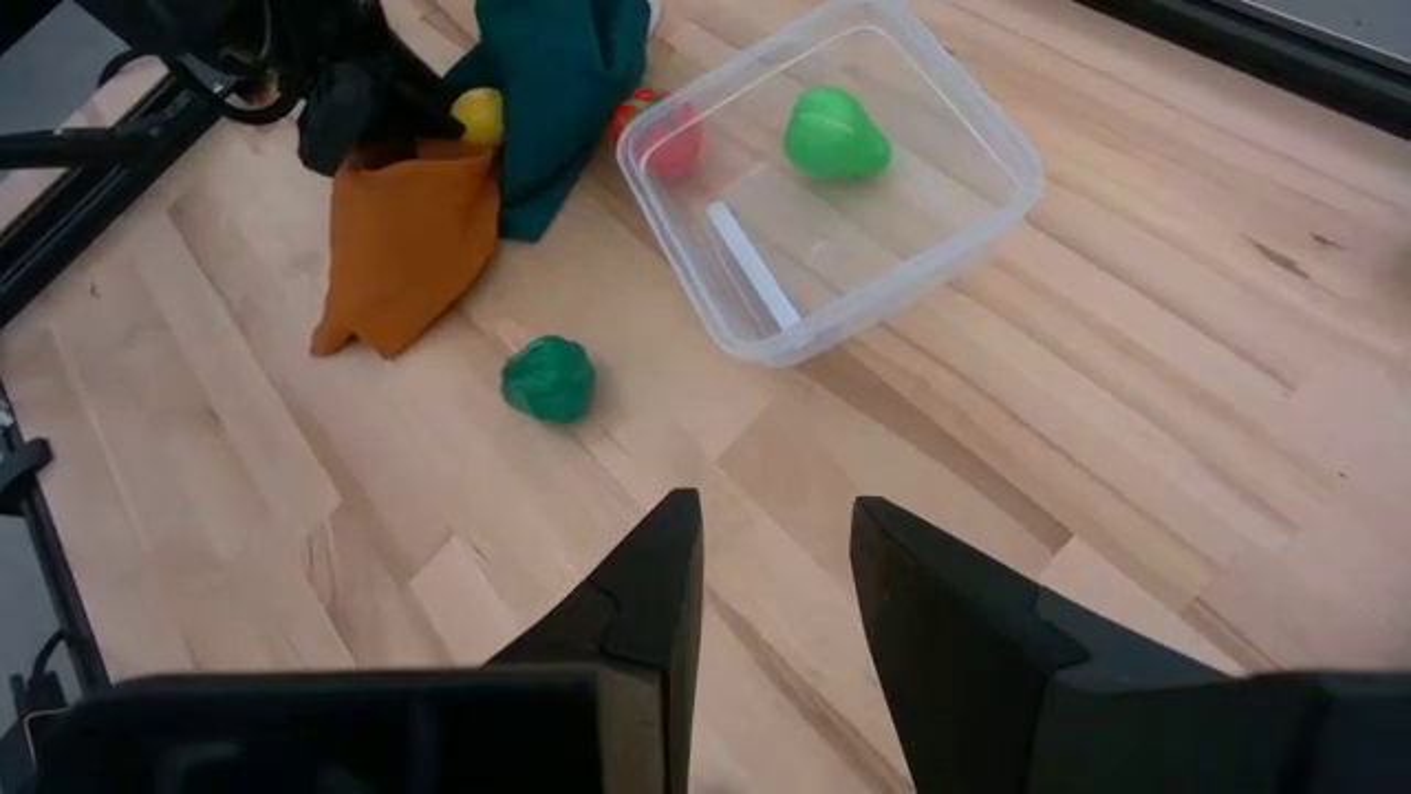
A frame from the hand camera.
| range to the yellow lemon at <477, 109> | 0.490m |
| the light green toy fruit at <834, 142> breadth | 0.054m |
